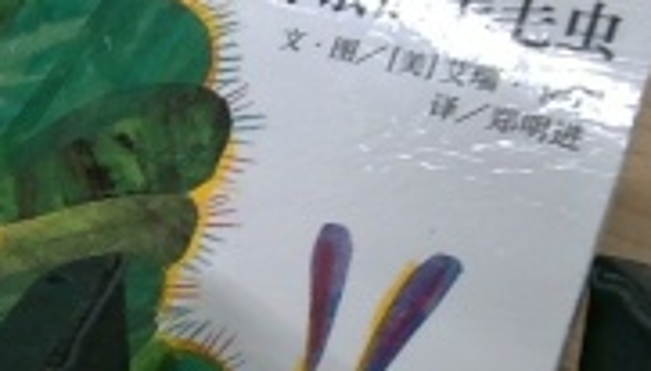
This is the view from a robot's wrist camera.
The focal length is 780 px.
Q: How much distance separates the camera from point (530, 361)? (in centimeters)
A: 8.0 cm.
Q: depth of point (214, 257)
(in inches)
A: 3.7 in.
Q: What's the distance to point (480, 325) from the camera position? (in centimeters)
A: 8.3 cm.
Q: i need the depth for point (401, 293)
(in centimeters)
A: 8.6 cm.
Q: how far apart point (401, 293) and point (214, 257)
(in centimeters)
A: 2.3 cm.
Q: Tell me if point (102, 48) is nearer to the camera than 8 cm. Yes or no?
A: No.
